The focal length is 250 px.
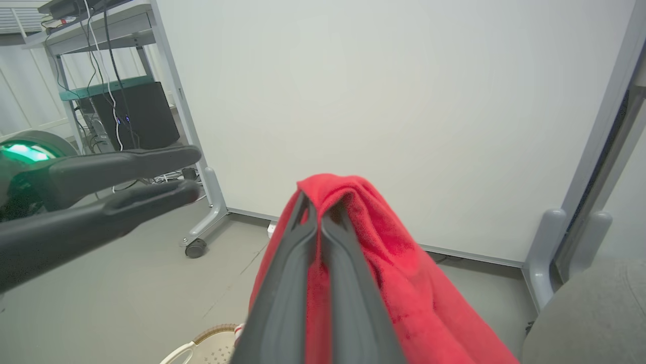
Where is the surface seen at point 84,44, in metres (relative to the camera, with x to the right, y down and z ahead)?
(-1.058, -0.609, 1.045)

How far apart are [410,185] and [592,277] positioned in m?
0.34

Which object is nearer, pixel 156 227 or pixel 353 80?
pixel 353 80

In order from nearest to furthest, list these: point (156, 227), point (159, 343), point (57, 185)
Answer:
point (57, 185) < point (159, 343) < point (156, 227)

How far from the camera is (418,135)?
526 mm

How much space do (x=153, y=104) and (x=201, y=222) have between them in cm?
101.7

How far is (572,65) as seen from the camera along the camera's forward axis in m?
0.38

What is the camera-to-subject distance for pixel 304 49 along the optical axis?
1.744 feet

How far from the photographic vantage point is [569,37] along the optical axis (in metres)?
0.36

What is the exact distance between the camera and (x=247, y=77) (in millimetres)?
618

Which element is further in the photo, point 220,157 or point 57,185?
point 220,157

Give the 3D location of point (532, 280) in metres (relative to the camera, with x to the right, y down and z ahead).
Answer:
(0.480, 0.228, 0.536)

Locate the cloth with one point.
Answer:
(393, 263)

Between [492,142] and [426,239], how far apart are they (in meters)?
0.29

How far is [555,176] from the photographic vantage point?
18.19 inches

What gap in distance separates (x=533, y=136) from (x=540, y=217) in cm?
18.8

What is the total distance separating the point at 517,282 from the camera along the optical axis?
61.7 centimetres

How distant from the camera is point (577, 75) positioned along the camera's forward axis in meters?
0.38
